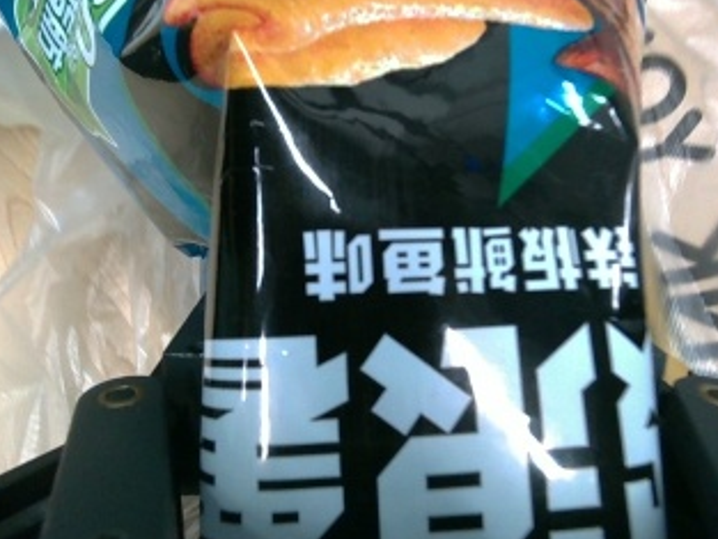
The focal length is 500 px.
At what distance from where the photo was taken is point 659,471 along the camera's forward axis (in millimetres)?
66

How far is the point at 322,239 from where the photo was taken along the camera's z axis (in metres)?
0.059

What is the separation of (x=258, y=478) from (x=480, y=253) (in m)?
0.038

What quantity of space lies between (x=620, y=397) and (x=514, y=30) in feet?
0.156

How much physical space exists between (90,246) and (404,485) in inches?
7.22

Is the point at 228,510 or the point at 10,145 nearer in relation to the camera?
the point at 228,510

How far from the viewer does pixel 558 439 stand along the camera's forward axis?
61 millimetres

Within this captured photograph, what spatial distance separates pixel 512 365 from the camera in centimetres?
6.1

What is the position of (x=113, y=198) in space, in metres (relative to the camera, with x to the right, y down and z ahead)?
(-0.100, -0.029, 0.200)

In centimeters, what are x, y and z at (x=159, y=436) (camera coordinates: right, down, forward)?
(-2.7, 2.2, 6.6)

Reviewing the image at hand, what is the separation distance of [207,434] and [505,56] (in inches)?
2.35

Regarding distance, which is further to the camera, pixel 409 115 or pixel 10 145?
pixel 10 145

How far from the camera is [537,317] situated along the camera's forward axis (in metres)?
0.062

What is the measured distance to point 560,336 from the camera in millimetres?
62

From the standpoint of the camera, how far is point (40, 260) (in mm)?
196

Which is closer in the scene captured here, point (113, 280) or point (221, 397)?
point (221, 397)

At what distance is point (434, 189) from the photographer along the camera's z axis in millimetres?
61

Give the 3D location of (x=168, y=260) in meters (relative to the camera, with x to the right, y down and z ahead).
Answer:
(-0.078, -0.004, 0.202)

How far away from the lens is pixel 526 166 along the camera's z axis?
62 mm

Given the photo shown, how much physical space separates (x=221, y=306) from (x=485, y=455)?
0.037 metres
